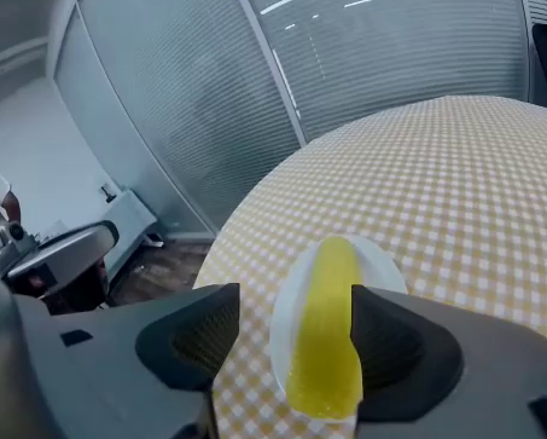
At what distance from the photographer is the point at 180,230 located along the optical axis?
1.895 m

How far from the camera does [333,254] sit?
16.6cm

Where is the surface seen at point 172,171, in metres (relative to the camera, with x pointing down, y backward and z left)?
(-0.335, -1.222, 0.741)

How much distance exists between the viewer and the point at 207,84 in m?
0.695

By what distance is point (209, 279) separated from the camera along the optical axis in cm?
27.4

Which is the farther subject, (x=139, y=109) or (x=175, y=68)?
(x=139, y=109)

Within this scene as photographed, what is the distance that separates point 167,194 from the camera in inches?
57.64

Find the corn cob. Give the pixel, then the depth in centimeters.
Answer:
(325, 330), 12.1 centimeters

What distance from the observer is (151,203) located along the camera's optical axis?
1.715 metres

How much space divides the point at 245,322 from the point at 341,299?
4.62 inches

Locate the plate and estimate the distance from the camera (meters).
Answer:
[379, 263], 0.163 meters

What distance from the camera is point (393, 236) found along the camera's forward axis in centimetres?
18.8

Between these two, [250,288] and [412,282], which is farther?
[250,288]

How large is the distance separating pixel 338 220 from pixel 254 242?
135 millimetres

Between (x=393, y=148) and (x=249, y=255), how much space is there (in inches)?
13.58

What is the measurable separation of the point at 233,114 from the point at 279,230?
0.731m

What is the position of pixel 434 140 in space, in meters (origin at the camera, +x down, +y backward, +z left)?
(-0.151, -0.267, -0.321)

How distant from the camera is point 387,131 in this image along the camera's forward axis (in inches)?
14.71
